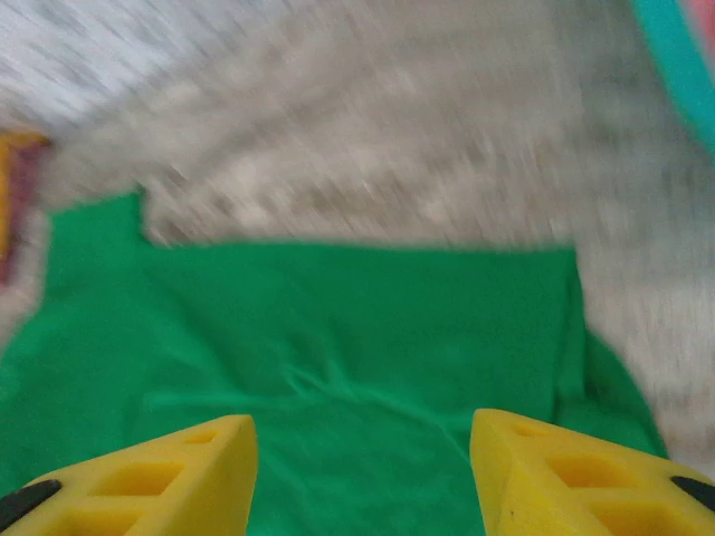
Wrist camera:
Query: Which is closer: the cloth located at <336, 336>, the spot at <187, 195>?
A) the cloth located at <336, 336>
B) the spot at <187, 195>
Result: A
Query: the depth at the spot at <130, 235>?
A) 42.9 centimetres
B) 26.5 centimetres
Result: A
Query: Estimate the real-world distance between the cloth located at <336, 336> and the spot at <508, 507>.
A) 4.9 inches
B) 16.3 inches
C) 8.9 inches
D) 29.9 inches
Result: C
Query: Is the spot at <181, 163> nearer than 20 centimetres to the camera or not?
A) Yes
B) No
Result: B
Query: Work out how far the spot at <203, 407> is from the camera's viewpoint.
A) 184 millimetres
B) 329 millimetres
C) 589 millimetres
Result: B
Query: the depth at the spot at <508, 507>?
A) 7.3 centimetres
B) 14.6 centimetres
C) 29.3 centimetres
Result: A
